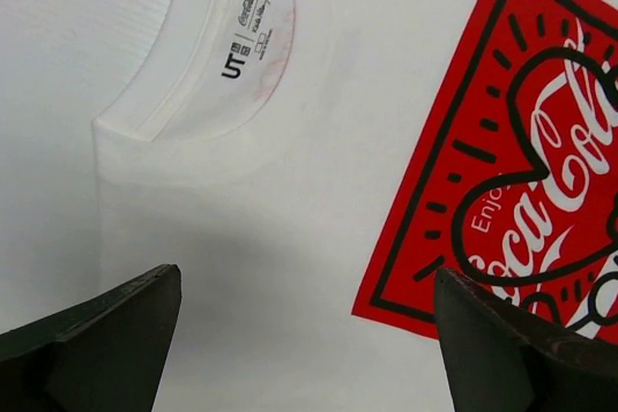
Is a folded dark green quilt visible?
No.
